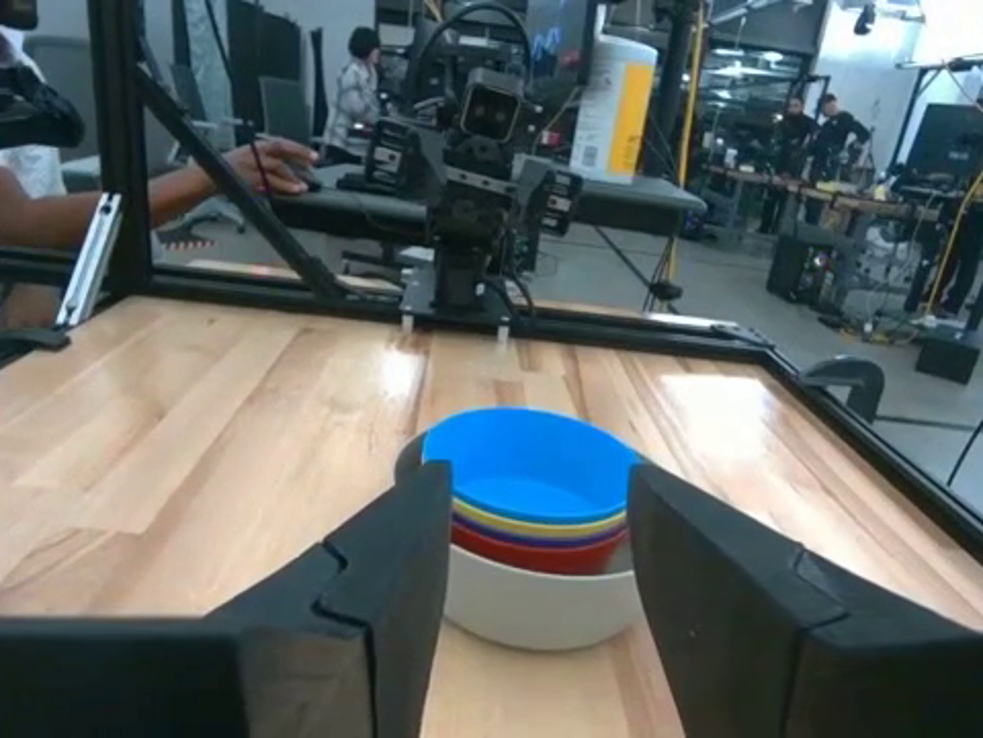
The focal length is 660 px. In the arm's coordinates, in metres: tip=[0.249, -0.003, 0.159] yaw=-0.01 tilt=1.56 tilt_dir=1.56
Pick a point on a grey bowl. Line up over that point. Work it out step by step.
Grey bowl: pixel (545, 601)
Spot straight below the gripper: below the picture
Error right in the picture: about 0.032 m
Error up in the picture: about 0.140 m
Picture right, in the arm's axes = (cos(yaw), sin(yaw)) = (cos(-0.01), sin(-0.01)) = (1.000, -0.010)
Picture up, in the arm's axes = (-sin(yaw), cos(yaw)) = (0.010, 1.000)
Move = error right * picture right + error up * picture up = 0.032 * (1.000, -0.010) + 0.140 * (0.010, 1.000) = (0.033, 0.140) m
New position = tip + move = (0.249, -0.003) + (0.033, 0.140) = (0.282, 0.137) m
Length of the move = sqrt(0.033^2 + 0.140^2) = 0.144 m
Lined up before moving (within 0.02 m)? 0.144 >= 0.02, so no
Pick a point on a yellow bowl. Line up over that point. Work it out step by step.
Yellow bowl: pixel (547, 529)
Spot straight below the gripper: below the picture
Error right in the picture: about 0.032 m
Error up in the picture: about 0.169 m
Picture right, in the arm's axes = (cos(yaw), sin(yaw)) = (cos(-0.01), sin(-0.01)) = (1.000, -0.010)
Picture up, in the arm's axes = (-sin(yaw), cos(yaw)) = (0.010, 1.000)
Move = error right * picture right + error up * picture up = 0.032 * (1.000, -0.010) + 0.169 * (0.010, 1.000) = (0.034, 0.169) m
New position = tip + move = (0.249, -0.003) + (0.034, 0.169) = (0.283, 0.166) m
Length of the move = sqrt(0.034^2 + 0.169^2) = 0.172 m
Lined up before moving (within 0.02 m)? 0.172 >= 0.02, so no
